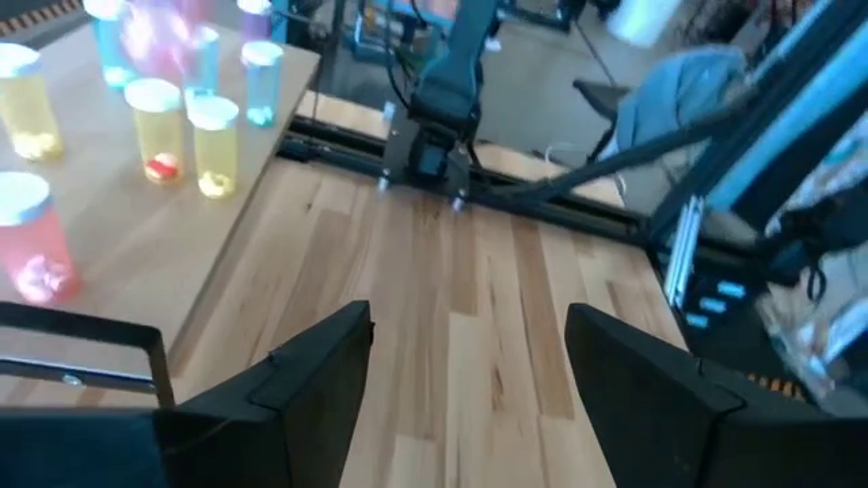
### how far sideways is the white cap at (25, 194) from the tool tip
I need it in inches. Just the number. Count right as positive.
-7.2

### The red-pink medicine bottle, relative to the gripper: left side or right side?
left

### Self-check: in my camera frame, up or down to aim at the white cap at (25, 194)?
up

